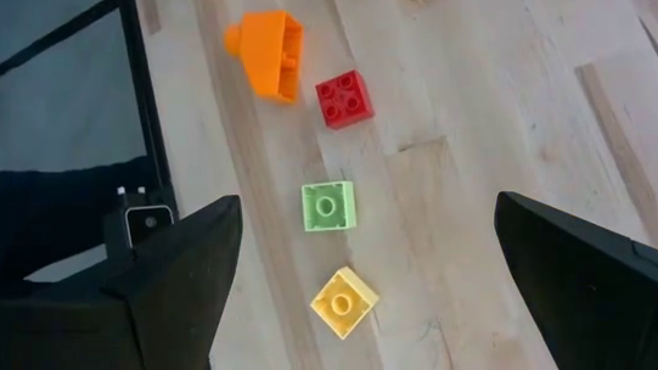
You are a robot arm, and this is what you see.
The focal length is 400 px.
what's the camera-frame offset from the green block at column 327, row 205 to the yellow block at column 343, row 302 (left/right, up/down, forward/back)? right 0.011 m, down 0.063 m, back 0.012 m
Could you work out how the red block at column 343, row 99 must move to reach the orange block at column 268, row 51, in terms of the camera's left/right, up/down and forward/back? left 0.054 m, up 0.036 m, forward 0.010 m
Based on the image, is the green block at column 327, row 205 less than 0.058 m across? Yes or no? yes
Does the red block at column 343, row 99 measure wider than 0.06 m? Yes or no? no
